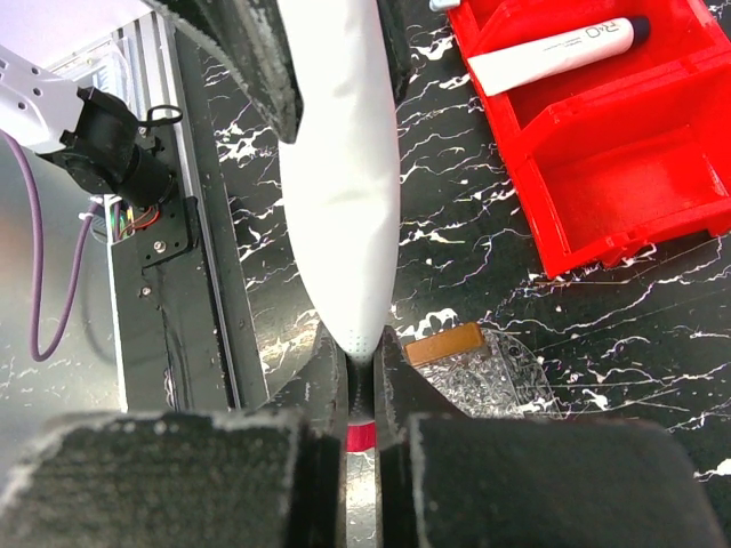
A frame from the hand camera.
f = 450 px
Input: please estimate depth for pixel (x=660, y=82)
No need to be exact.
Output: ~34cm.
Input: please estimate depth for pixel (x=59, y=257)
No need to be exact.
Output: ~57cm.
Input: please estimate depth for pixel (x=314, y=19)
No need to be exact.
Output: ~8cm.
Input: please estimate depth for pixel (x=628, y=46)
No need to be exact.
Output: ~42cm.
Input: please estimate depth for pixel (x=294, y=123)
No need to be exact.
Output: ~9cm.
